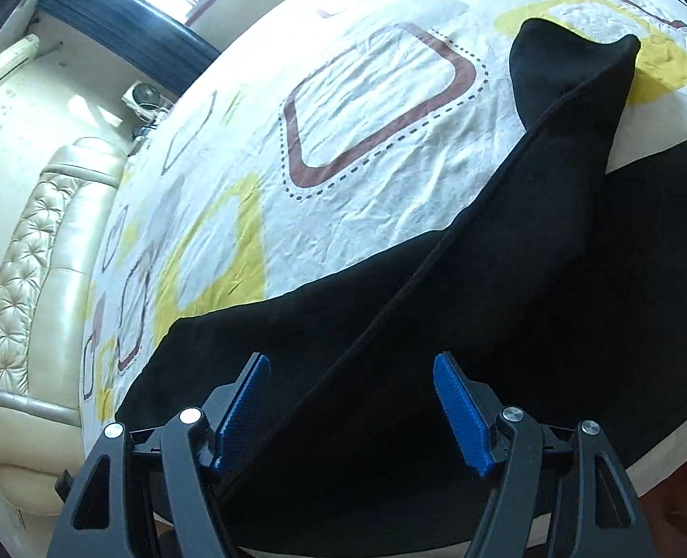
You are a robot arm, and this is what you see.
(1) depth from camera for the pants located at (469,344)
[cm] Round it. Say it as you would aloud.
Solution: Thirteen centimetres
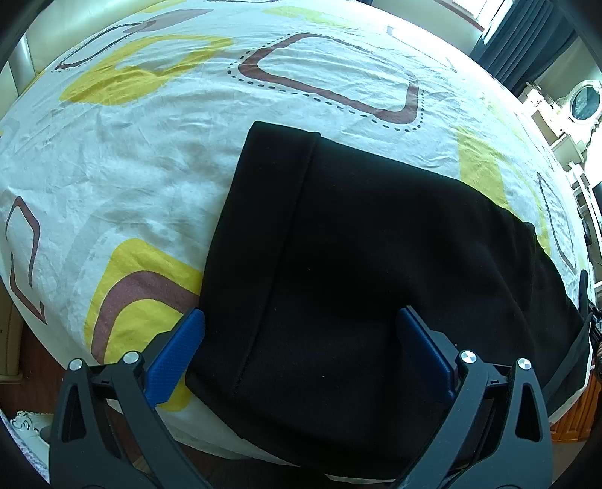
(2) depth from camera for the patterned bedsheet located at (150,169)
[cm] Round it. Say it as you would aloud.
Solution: Thirteen centimetres
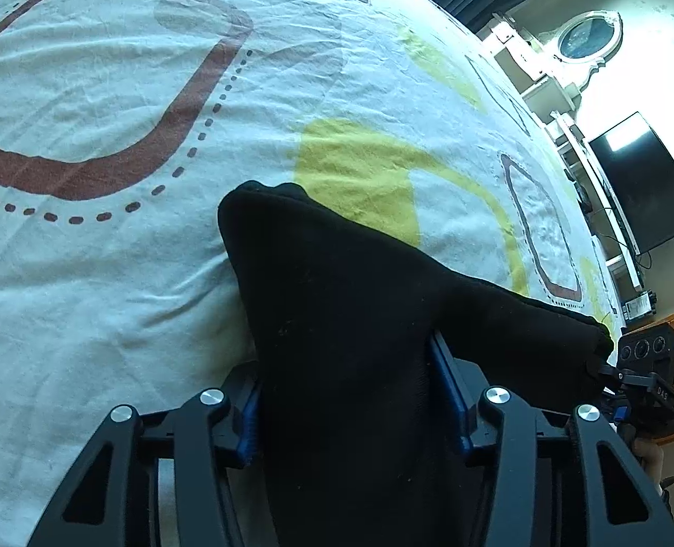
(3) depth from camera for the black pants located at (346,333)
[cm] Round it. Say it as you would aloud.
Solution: Ten centimetres
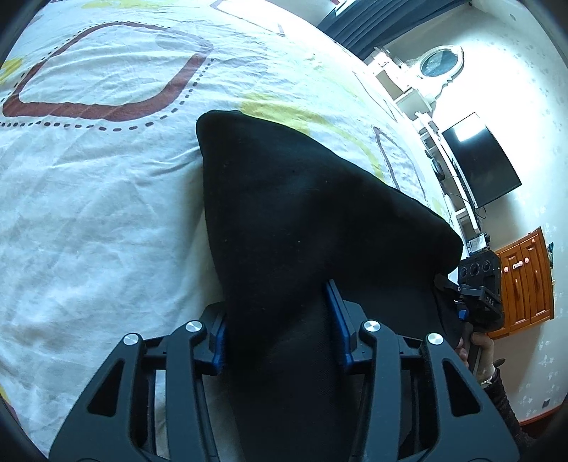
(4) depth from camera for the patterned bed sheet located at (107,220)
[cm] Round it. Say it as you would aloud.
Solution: Eight centimetres
